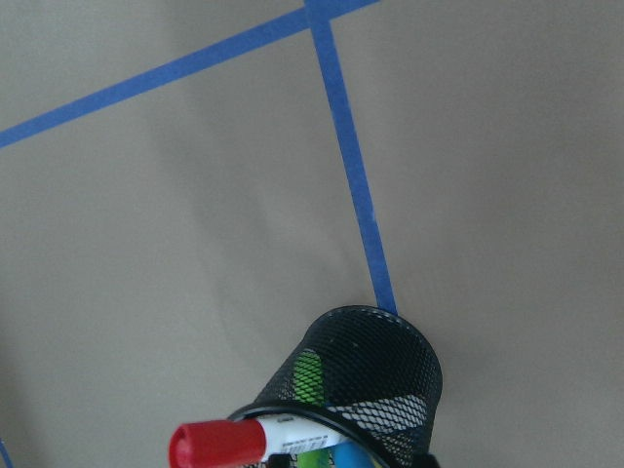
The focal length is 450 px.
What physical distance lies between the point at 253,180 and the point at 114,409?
22.5cm

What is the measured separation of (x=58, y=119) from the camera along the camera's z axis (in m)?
0.289

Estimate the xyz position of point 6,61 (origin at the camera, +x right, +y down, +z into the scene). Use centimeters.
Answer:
(-20.0, -11.1, 29.2)

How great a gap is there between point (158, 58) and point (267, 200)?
10.0 centimetres

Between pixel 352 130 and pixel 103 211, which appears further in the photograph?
pixel 103 211

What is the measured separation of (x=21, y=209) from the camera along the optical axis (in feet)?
1.062

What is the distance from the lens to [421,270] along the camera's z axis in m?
0.231

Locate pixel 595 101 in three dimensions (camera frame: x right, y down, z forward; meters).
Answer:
(0.117, -0.054, 0.185)

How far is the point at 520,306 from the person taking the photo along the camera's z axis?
0.218 metres

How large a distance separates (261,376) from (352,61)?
0.194 metres

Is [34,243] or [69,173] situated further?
[34,243]

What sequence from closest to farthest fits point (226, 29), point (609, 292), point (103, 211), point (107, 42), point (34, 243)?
point (609, 292)
point (226, 29)
point (107, 42)
point (103, 211)
point (34, 243)

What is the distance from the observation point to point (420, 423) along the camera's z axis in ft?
0.652

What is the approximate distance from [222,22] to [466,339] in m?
0.207

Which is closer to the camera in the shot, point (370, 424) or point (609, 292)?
point (370, 424)

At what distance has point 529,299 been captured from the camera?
0.216 m

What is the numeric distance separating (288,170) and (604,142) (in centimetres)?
14.6

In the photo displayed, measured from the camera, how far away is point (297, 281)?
10.15 inches

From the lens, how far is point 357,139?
0.224 meters

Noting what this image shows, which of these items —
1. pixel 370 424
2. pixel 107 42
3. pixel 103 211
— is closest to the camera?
pixel 370 424

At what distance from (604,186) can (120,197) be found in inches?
10.46

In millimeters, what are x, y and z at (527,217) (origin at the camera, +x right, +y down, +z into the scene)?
(99, -7, 206)

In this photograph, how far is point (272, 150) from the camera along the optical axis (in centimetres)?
24.2
